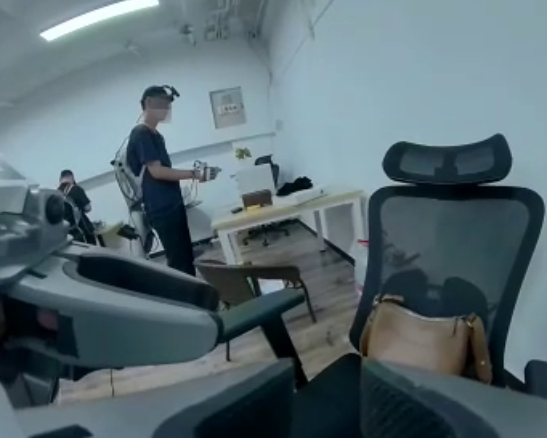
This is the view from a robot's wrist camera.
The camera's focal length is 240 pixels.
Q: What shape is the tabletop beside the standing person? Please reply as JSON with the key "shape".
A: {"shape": "rectangular"}
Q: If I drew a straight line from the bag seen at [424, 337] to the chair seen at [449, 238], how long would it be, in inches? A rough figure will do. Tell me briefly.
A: ~11 inches
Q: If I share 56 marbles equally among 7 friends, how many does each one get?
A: Each friend gets 8 marbles.
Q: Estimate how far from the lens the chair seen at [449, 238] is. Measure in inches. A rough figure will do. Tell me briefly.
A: Around 22 inches.
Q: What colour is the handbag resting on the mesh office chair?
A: Tan brown
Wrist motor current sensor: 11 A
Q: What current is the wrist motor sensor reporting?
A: 11 A
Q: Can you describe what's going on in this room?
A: This is a plain room with pale walls and a wood-look floor, where someone in a cap and dark clothes stands by a table holding a device. Another person is further back on the left. A mesh office chair with a bag on it is in the foreground, and grey gripper parts fill the lower part of the view.
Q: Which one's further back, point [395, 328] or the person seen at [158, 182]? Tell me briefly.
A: The person seen at [158, 182] is the farther one.
